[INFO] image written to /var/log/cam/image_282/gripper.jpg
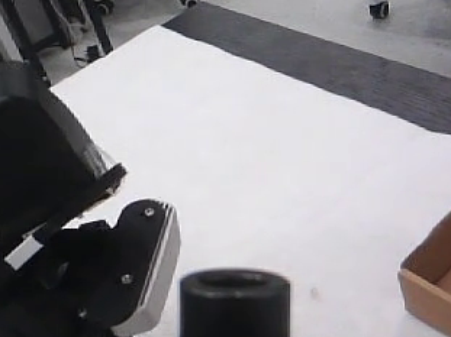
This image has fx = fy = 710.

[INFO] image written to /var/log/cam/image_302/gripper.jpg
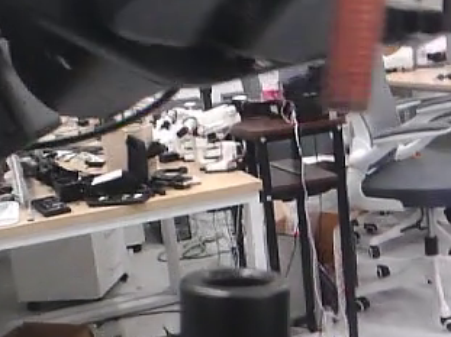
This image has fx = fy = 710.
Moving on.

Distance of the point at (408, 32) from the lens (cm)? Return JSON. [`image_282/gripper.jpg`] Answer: {"result_cm": 211.5}
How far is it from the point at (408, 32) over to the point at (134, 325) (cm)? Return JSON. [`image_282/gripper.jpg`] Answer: {"result_cm": 193.4}
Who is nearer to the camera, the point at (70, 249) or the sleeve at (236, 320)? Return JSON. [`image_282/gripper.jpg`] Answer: {"result": "sleeve at (236, 320)"}
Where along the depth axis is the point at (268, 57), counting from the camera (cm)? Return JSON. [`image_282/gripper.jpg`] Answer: {"result_cm": 77.1}
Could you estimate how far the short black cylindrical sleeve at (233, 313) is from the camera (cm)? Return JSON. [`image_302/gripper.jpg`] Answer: {"result_cm": 10.3}
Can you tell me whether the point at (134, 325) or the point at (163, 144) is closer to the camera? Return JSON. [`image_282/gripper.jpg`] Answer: {"result": "point at (134, 325)"}
